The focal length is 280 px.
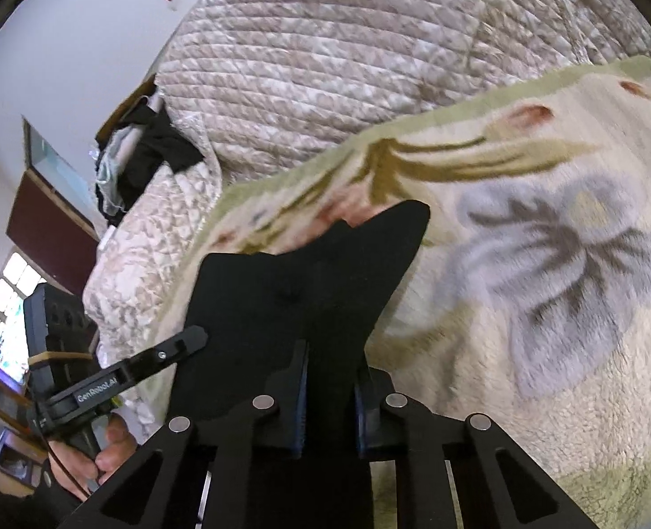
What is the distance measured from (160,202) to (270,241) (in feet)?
1.055

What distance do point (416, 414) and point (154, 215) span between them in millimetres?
584

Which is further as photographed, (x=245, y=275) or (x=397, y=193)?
(x=397, y=193)

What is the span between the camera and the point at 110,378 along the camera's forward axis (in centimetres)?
11.5

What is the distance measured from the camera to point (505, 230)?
16.2cm

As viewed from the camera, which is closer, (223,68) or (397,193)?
(397,193)

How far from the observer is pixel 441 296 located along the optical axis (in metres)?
0.165

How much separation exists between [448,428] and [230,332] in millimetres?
159

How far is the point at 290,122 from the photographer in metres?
0.468

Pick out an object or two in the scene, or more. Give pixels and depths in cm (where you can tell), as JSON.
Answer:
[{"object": "pants", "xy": [282, 292]}, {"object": "blanket", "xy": [551, 292], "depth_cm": 11.7}, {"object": "brown cabinet", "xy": [46, 220]}]

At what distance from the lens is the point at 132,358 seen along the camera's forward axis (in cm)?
13.9

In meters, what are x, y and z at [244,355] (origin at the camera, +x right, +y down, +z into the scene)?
(-0.055, 0.060, 0.171)

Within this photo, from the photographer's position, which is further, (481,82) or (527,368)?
(481,82)

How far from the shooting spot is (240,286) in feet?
0.667

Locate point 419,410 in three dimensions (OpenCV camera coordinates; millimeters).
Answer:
(28, 43, 69)

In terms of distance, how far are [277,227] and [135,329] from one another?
1.169ft

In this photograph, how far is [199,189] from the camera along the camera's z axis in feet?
1.852

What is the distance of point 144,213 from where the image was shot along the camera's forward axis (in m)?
0.480
